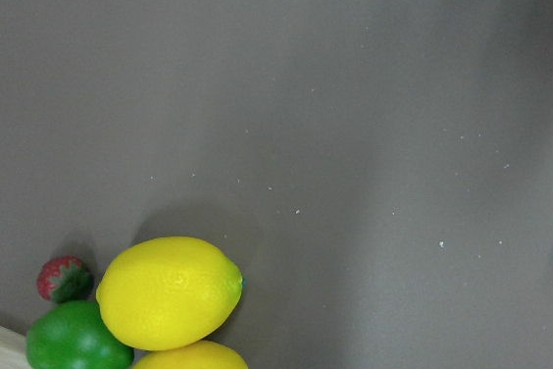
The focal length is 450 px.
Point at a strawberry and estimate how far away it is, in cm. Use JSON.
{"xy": [64, 279], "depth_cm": 30.5}
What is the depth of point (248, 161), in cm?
31.3
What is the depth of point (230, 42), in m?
0.312
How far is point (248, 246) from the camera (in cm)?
31.4
